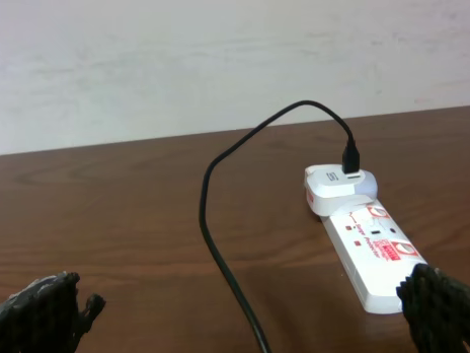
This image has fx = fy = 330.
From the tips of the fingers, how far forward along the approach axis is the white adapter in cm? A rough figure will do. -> around 17 centimetres
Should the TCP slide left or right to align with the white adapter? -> right
